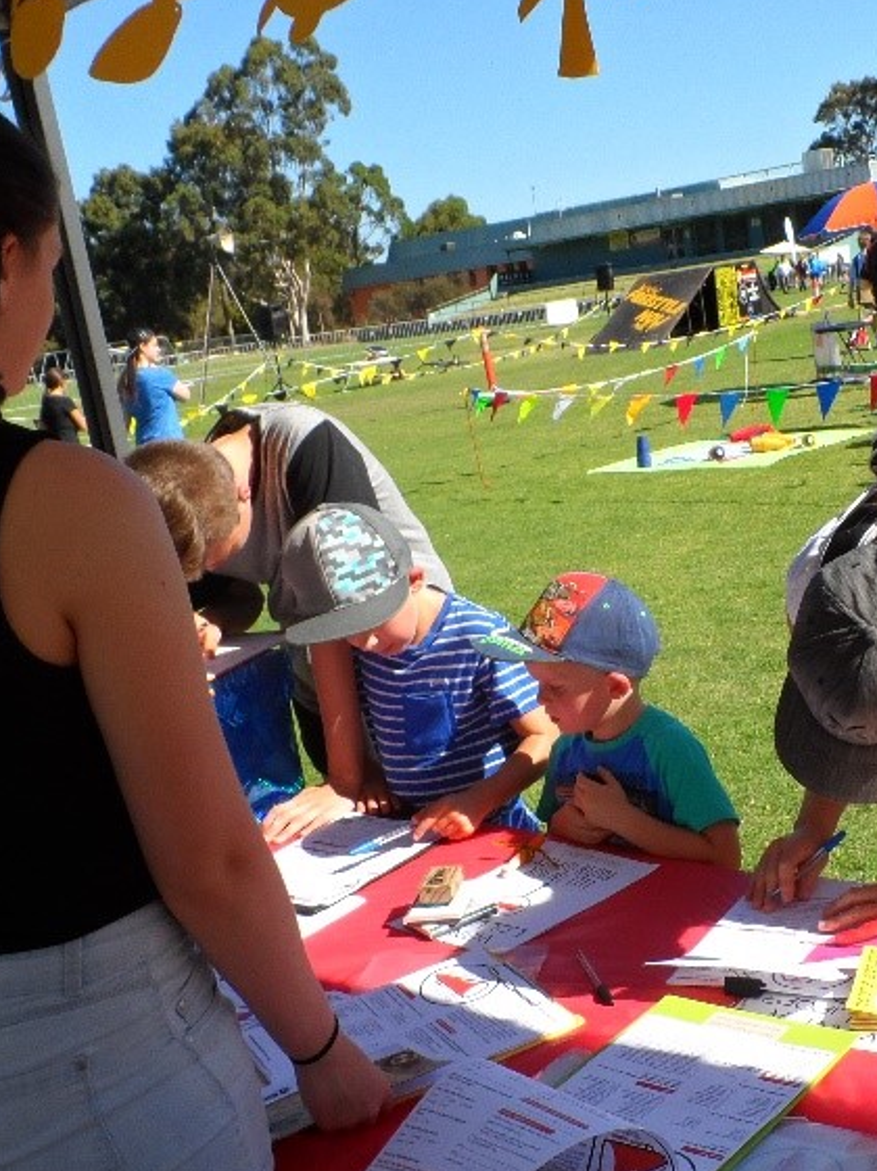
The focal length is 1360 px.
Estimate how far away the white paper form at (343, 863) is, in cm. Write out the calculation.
Opposite edges: (286, 890), (411, 823)
Actual size ≈ 27.5 cm
Size in pixels = √((411 − 286)² + (890 − 823)²) = 142 px
Depth = focal length × actual size / size in pixels = 1360 × 27.5 / 142 = 263.4 cm
